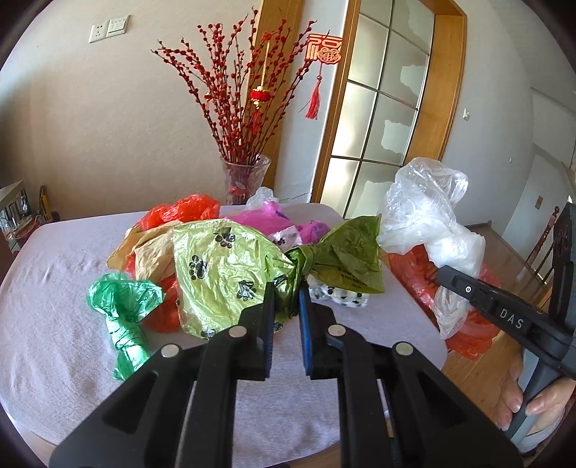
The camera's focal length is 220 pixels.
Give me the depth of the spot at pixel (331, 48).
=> Maybe 11.3 in.
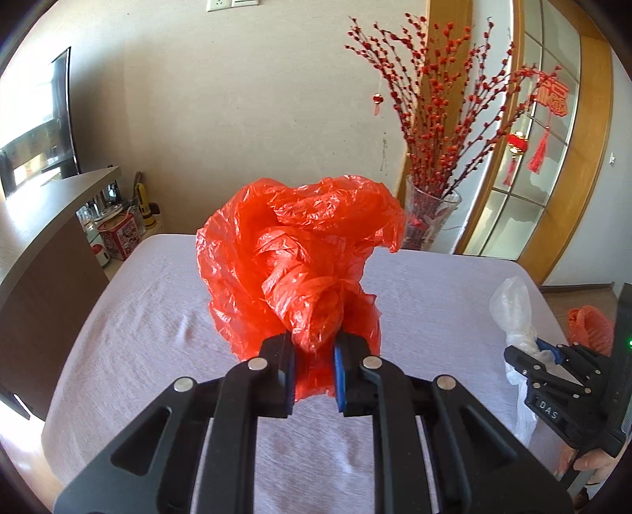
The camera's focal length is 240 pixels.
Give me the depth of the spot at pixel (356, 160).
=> Maybe 30.1 in.
